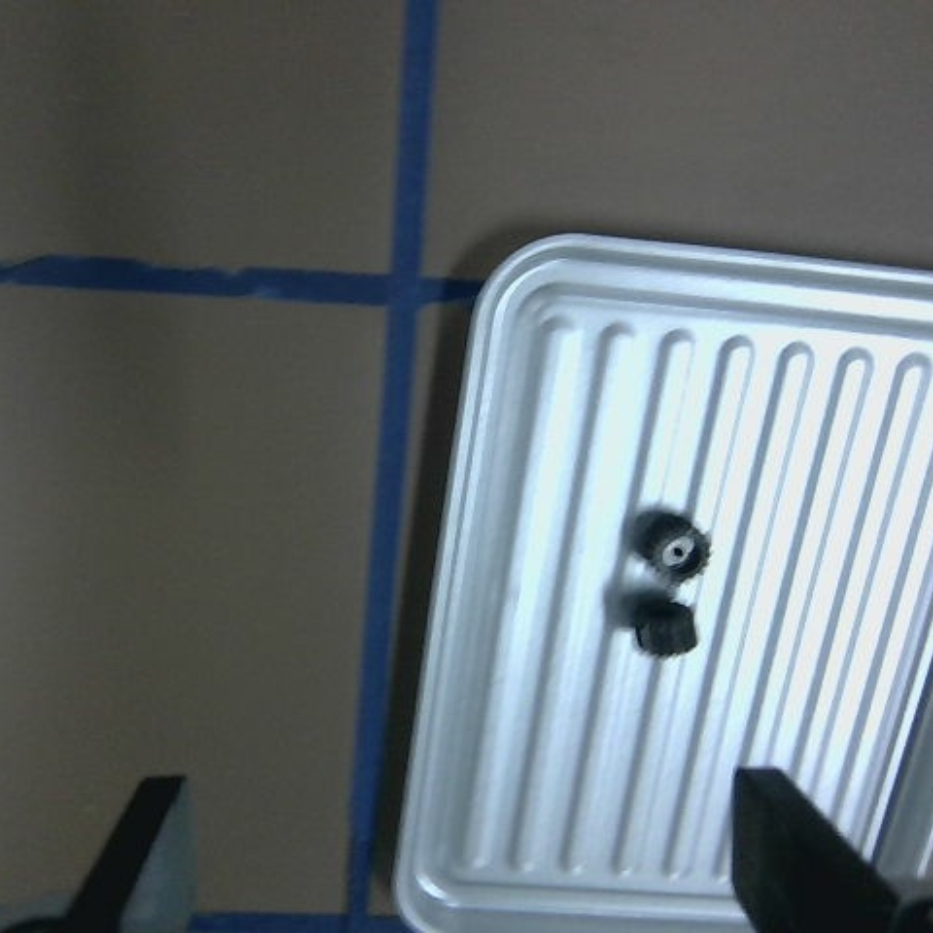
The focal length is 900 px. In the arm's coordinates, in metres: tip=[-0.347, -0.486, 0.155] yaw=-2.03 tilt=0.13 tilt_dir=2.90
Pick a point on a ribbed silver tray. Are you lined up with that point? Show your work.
Ribbed silver tray: pixel (716, 731)
Where the gripper would land: (412, 539)
Gap right in the picture ≈ 0.112 m
Gap up in the picture ≈ -0.078 m
Picture right, in the arm's axes = (cos(yaw), sin(yaw)) = (cos(-2.03), sin(-2.03)) = (-0.443, -0.896)
Picture up, in the arm's axes = (-sin(yaw), cos(yaw)) = (0.896, -0.443)
Move = gap right × picture right + gap up × picture up = 0.112 × (-0.443, -0.896) + (-0.078) × (0.896, -0.443) = (-0.120, -0.066) m
New position = tip + move = (-0.347, -0.486) + (-0.120, -0.066) = (-0.467, -0.552) m
Distance to move = √((-0.120)² + (-0.066)²) = 0.137 m
Lined up (within 0.02 m)? 0.137 ≥ 0.02, so no
